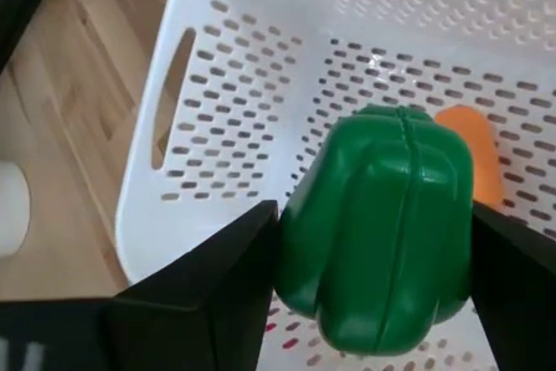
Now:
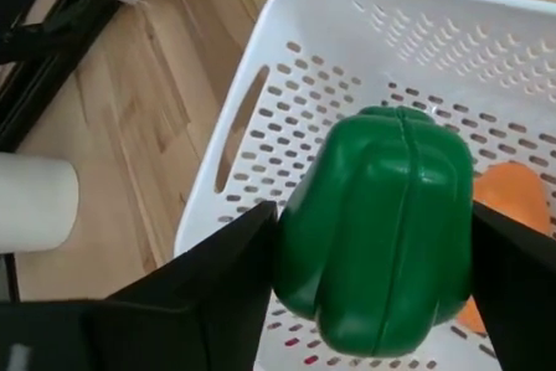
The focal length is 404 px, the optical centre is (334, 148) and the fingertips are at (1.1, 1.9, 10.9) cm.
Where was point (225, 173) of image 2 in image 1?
[161, 147]
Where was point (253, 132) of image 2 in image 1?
[187, 101]
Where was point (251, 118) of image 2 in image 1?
[182, 86]
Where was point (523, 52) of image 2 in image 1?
out of view
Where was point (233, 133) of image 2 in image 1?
[165, 103]
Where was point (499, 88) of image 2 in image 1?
[440, 32]
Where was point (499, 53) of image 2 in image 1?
out of view
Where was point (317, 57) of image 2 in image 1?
[248, 16]
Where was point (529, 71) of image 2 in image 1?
[464, 6]
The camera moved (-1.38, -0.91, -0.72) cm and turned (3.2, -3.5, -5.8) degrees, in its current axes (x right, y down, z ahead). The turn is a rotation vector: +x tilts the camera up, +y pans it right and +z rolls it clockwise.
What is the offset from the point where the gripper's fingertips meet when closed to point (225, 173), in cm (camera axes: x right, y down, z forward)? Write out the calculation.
In image 1: (161, 147)
Lens distortion: small
With the camera's turn undone = (161, 147) rotated by (-3.2, 3.5, 5.8) degrees = (189, 153)
Shift in x = 189 − 225 = -36 px
Pixels from centre = 189 − 334 = -145 px
Depth = (focal length × move right − pixels from centre × move ahead) / shift = (404 × (-1.38) − (-145) × (-0.72)) / (-36) = (-557.52 − 104.4) / (-36) = -661.92 / (-36) = 18.4 cm
Right of the camera = (x − centre x) × depth / focal length = (225 − 334) × 18.4 / 404 = -5.0 cm
Down from the camera = (y − centre y) × depth / focal length = (173 − 148) × 18.4 / 404 = 1.1 cm
Offset = (right, down, depth) − fingertips = (-5.0, 1.1, 18.4) − (1.1, 1.9, 10.9) = (-6.1, -0.8, 7.5) cm
If I closed now, would that point be between the fingertips? no
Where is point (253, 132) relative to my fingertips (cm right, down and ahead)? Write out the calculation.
In image 1: (187, 101)
Lens distortion: small
With the camera's turn undone = (187, 101) rotated by (-3.2, 3.5, 5.8) degrees = (219, 111)
Shift in x = 219 − 253 = -34 px
Pixels from centre = 219 − 334 = -115 px
Depth = (focal length × move right − pixels from centre × move ahead) / shift = (404 × (-1.38) − (-115) × (-0.72)) / (-34) = (-557.52 − 82.8) / (-34) = -640.32 / (-34) = 18.8 cm
Right of the camera = (x − centre x) × depth / focal length = (253 − 334) × 18.8 / 404 = -3.8 cm
Down from the camera = (y − centre y) × depth / focal length = (132 − 148) × 18.8 / 404 = -0.7 cm
Offset = (right, down, depth) − fingertips = (-3.8, -0.7, 18.8) − (1.1, 1.9, 10.9) = (-4.9, -2.6, 7.9) cm
If I closed now, would that point be between the fingertips? no
